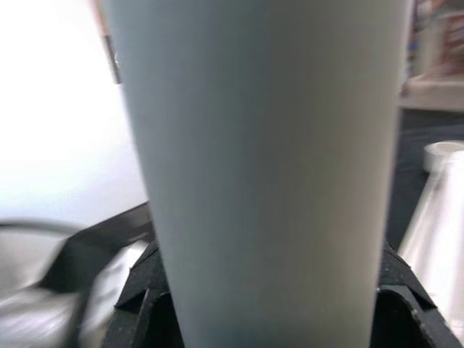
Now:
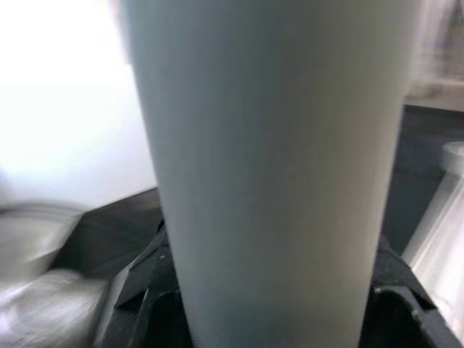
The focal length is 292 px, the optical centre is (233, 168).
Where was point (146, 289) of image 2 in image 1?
on the gripper
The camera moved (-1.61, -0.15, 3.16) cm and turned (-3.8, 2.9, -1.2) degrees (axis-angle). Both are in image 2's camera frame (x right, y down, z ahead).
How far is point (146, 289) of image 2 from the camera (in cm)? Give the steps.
In image 1: it moves with the camera, so can't triangulate
Estimated depth ≈ 6.0 cm
